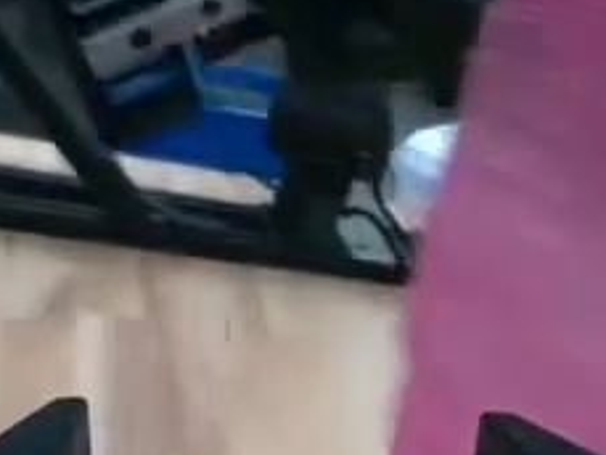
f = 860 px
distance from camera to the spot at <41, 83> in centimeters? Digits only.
55.6
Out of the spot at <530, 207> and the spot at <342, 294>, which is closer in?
spot at <530, 207>
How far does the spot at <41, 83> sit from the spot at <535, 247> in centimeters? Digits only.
45.0
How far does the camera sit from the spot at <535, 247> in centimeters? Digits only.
17.5
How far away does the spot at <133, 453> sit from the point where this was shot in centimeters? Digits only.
42.2
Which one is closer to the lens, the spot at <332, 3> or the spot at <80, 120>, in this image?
spot at <332, 3>
